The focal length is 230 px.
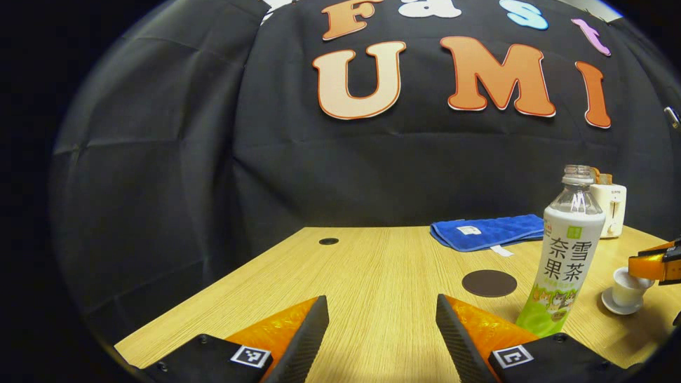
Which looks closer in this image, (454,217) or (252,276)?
(252,276)

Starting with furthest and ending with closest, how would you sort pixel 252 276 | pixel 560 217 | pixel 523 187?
pixel 523 187, pixel 252 276, pixel 560 217

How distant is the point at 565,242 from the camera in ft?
0.33

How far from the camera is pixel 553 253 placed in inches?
4.46

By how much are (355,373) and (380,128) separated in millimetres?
675

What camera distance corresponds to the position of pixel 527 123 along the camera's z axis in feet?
1.65

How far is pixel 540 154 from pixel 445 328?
74.9cm

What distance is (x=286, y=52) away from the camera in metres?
0.73

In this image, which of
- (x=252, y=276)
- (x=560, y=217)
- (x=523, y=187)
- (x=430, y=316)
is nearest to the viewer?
(x=560, y=217)

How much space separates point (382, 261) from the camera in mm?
453

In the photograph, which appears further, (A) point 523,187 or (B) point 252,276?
(A) point 523,187

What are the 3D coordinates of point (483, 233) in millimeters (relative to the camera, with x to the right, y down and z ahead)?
(371, 123, 491)

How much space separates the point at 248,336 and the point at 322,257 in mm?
428

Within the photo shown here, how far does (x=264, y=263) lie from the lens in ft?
1.55

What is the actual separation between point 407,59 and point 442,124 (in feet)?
0.91

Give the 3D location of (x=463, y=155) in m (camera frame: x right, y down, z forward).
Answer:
(0.368, -0.131, 0.598)

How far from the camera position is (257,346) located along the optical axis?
78 mm

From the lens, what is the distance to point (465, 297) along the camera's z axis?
264 millimetres

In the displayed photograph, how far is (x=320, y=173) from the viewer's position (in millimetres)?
737

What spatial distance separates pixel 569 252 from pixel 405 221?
1.952ft

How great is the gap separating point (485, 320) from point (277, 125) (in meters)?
0.81

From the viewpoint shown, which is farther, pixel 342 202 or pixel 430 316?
pixel 342 202

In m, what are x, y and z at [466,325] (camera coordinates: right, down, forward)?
(0.064, 0.082, 0.085)
